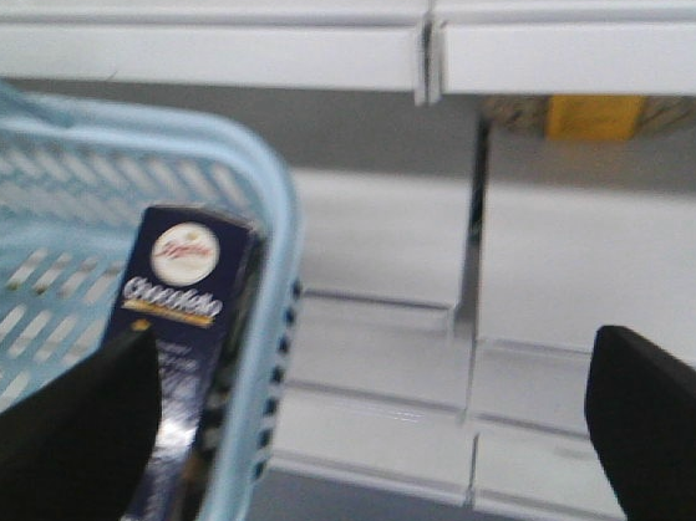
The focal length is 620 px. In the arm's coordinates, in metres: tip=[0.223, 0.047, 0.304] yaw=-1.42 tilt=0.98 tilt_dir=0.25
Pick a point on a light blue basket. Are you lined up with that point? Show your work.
Light blue basket: pixel (269, 190)
Going straight down, the gripper lands: below the picture
Offset right in the picture ~ -0.054 m
Offset up in the picture ~ 0.109 m
Picture right, in the arm's axes = (cos(yaw), sin(yaw)) = (cos(-1.42), sin(-1.42)) = (0.150, -0.989)
Picture up, in the arm's axes = (-sin(yaw), cos(yaw)) = (0.989, 0.150)
Move = offset right * picture right + offset up * picture up = -0.054 * (0.150, -0.989) + 0.109 * (0.989, 0.150) = (0.100, 0.070) m
Target = tip + move = (0.223, 0.047) + (0.100, 0.070) = (0.323, 0.117) m
Distance to move = sqrt(0.100**2 + 0.070**2) = 0.122 m
Lined up (within 0.02 m)? 0.122 >= 0.02, so no
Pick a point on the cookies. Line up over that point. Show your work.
Cookies: pixel (182, 302)
Going straight down, the gripper lands: below the picture
Offset right in the picture ~ -0.080 m
Offset up in the picture ~ 0.059 m
Picture right, in the arm's axes = (cos(yaw), sin(yaw)) = (cos(-1.42), sin(-1.42)) = (0.150, -0.989)
Picture up, in the arm's axes = (-sin(yaw), cos(yaw)) = (0.989, 0.150)
Move = offset right * picture right + offset up * picture up = -0.080 * (0.150, -0.989) + 0.059 * (0.989, 0.150) = (0.046, 0.088) m
Target = tip + move = (0.223, 0.047) + (0.046, 0.088) = (0.269, 0.135) m
Distance to move = sqrt(0.046**2 + 0.088**2) = 0.099 m
Already lined up (within 0.02 m)? 0.099 >= 0.02, so no
